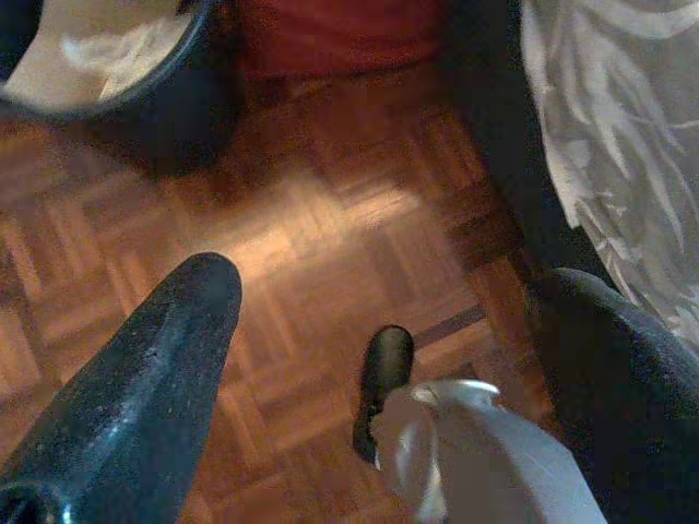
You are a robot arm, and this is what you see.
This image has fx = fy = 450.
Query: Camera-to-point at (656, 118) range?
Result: About 38.1 centimeters
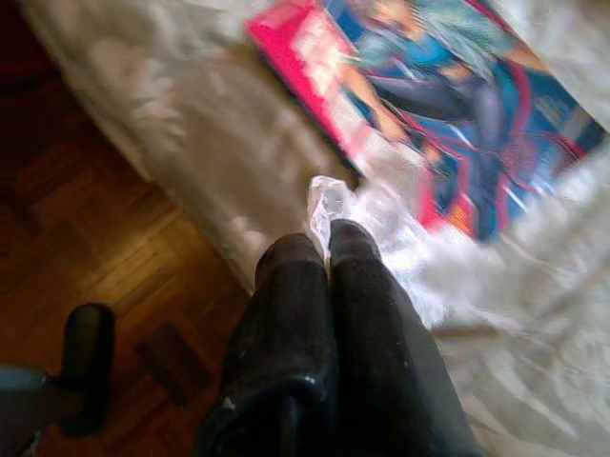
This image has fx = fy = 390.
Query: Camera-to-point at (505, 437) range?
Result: About 25.9 centimeters
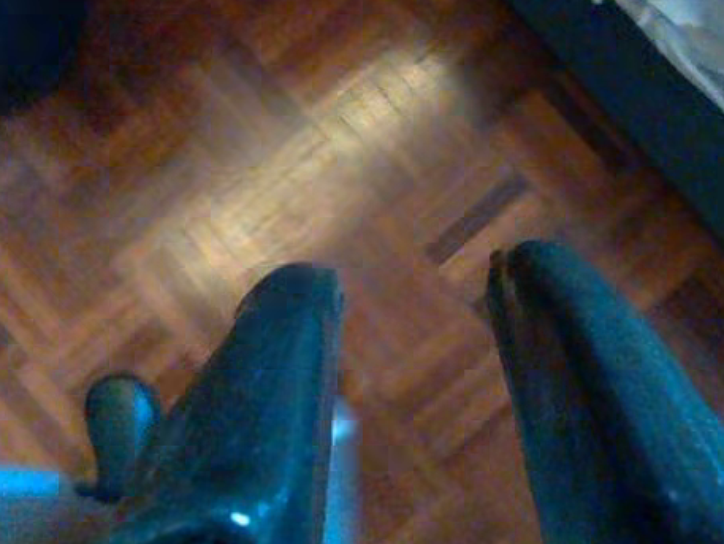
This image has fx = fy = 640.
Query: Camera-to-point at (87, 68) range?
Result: About 67.8 centimeters
